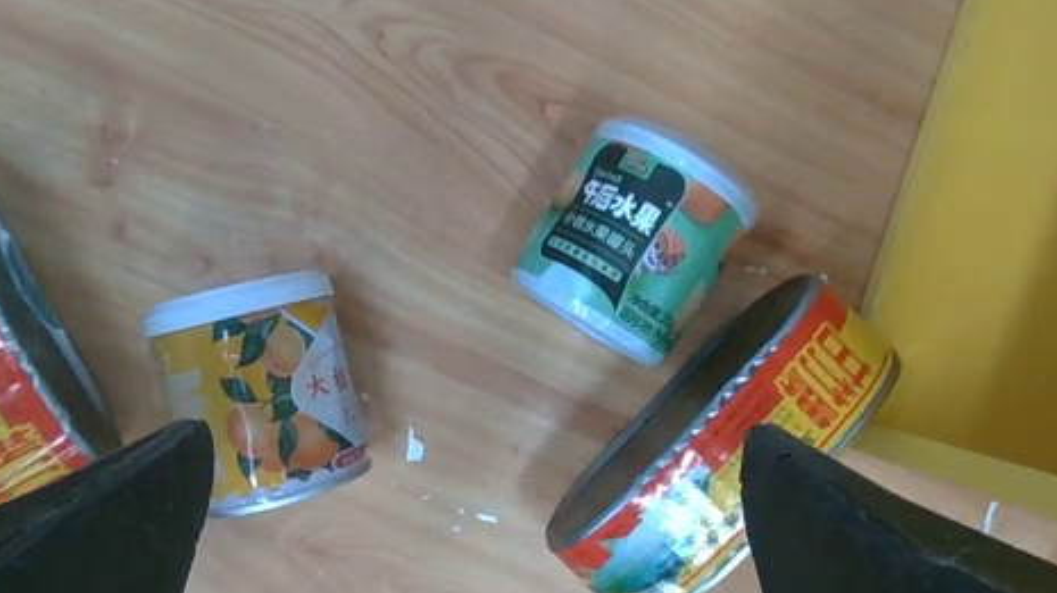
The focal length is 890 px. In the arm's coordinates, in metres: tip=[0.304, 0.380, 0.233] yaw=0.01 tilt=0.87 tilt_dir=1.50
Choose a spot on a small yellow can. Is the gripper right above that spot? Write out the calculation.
Small yellow can: pixel (253, 360)
Where the gripper would land: (448, 382)
Error right in the picture ≈ -0.066 m
Error up in the picture ≈ 0.011 m
Picture right, in the arm's axes = (cos(yaw), sin(yaw)) = (cos(0.01), sin(0.01)) = (1.000, 0.010)
Picture up, in the arm's axes = (-sin(yaw), cos(yaw)) = (-0.010, 1.000)
Move = error right × picture right + error up × picture up = -0.066 × (1.000, 0.010) + 0.011 × (-0.010, 1.000) = (-0.066, 0.010) m
New position = tip + move = (0.304, 0.380) + (-0.066, 0.010) = (0.238, 0.390) m
Distance to move = √((-0.066)² + 0.010²) = 0.067 m
Lined up (within 0.02 m)? 0.067 ≥ 0.02, so no
